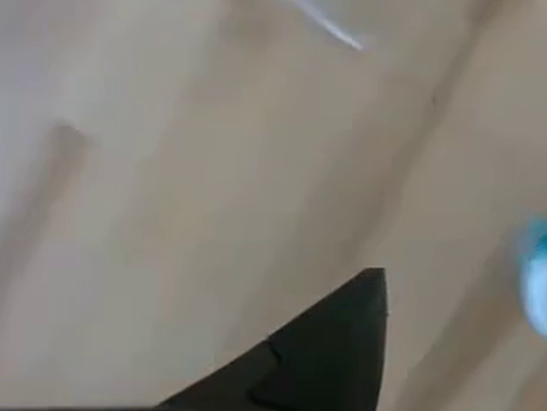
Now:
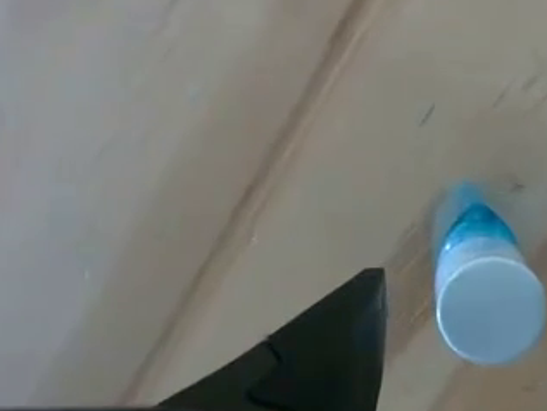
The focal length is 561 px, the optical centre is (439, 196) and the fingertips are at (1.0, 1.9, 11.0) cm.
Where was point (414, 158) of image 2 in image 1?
[497, 197]
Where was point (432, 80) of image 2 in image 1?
[510, 138]
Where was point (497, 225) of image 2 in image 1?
out of view
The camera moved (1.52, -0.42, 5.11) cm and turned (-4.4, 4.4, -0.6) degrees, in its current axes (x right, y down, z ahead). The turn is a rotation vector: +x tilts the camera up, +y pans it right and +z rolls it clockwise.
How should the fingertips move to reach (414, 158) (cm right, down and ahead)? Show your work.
In image 1: (497, 197)
Lens distortion: small
Without the rotation = (497, 197) rotated by (4.4, -4.4, 0.6) degrees = (454, 154)
Disparity in x = 454 - 414 = 40 px
Pixels from centre = 454 - 439 = 15 px
Depth = (focal length * move right - pixels from centre * move ahead) / disparity = (561 * 1.52 - 15 * 5.11) / 40 = (852.72 - 76.65) / 40 = 776.07 / 40 = 19.4 cm
Right of the camera = (x - centre x) * depth / focal length = (414 - 439) * 19.4 / 561 = -0.9 cm
Down from the camera = (y - centre y) * depth / focal length = (158 - 196) * 19.4 / 561 = -1.3 cm
Offset = (right, down, depth) - fingertips = (-0.9, -1.3, 19.4) - (1.0, 1.9, 11.0) = (-1.9, -3.2, 8.4) cm
Between the fingers? no
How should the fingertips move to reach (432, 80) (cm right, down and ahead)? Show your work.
In image 1: (510, 138)
Lens distortion: small
Without the rotation = (510, 138) rotated by (4.4, -4.4, 0.6) degrees = (468, 95)
Disparity in x = 468 - 432 = 36 px
Pixels from centre = 468 - 439 = 29 px
Depth = (focal length * move right - pixels from centre * move ahead) / disparity = (561 * 1.52 - 29 * 5.11) / 36 = (852.72 - 148.19) / 36 = 704.53 / 36 = 19.6 cm
Right of the camera = (x - centre x) * depth / focal length = (432 - 439) * 19.6 / 561 = -0.2 cm
Down from the camera = (y - centre y) * depth / focal length = (80 - 196) * 19.6 / 561 = -4.1 cm
Offset = (right, down, depth) - fingertips = (-0.2, -4.1, 19.6) - (1.0, 1.9, 11.0) = (-1.2, -6.0, 8.6) cm
Between the fingers? no
